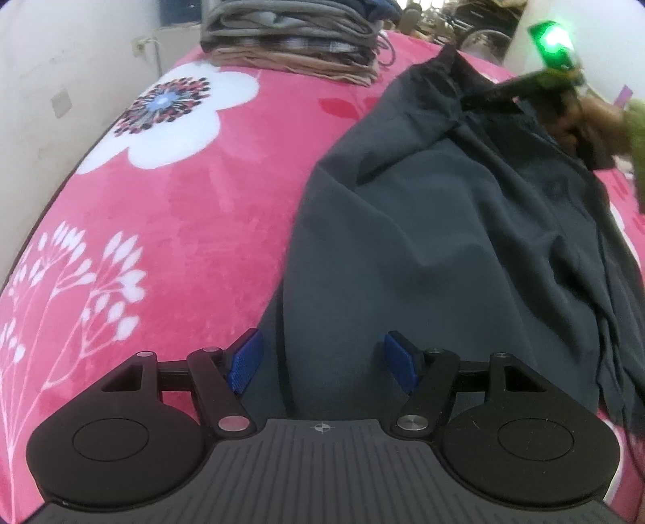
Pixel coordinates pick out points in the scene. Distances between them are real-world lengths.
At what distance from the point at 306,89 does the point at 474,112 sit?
194 mm

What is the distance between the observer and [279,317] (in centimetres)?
15.0

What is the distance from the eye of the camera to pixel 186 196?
0.201 metres

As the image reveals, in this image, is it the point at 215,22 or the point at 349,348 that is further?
the point at 215,22

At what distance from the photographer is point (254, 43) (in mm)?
302

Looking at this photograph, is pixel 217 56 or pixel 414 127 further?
pixel 217 56

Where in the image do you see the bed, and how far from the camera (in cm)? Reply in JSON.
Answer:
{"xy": [182, 194], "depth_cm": 20.1}

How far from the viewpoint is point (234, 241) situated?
0.604 ft

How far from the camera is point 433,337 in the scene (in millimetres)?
155

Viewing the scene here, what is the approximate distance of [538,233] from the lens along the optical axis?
8.04 inches

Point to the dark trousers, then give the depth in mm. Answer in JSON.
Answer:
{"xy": [444, 242], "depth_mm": 185}

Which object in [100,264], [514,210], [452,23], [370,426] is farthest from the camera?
[452,23]

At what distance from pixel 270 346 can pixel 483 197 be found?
0.635 feet

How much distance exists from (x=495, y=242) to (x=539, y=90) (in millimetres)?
183

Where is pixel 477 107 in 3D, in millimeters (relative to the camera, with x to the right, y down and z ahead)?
(173, -180, 270)

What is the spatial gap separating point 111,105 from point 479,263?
1307 millimetres

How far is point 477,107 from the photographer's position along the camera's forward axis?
0.270 meters

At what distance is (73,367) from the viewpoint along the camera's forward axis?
12.5 cm

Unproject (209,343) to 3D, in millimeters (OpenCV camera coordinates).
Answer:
(-60, 40, 148)
